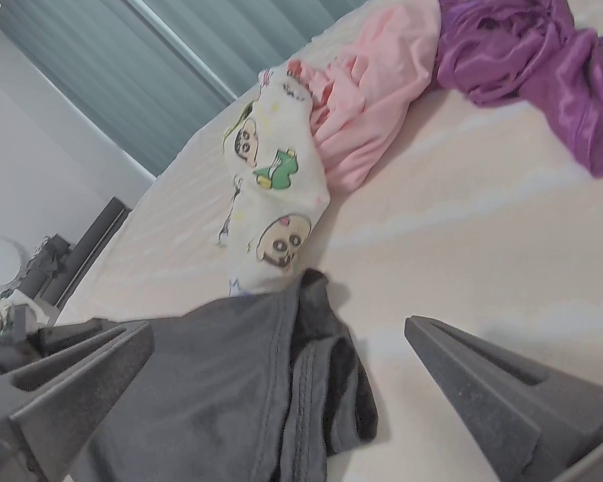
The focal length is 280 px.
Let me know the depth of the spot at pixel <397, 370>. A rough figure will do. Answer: 13 centimeters
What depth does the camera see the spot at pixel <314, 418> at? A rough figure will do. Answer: 13 centimeters
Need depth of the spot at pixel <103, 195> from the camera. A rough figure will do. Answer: 230 centimeters
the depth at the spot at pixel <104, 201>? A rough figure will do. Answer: 231 centimeters
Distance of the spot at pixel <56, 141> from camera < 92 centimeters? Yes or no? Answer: no
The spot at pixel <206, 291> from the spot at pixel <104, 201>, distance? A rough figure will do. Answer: 275 centimeters
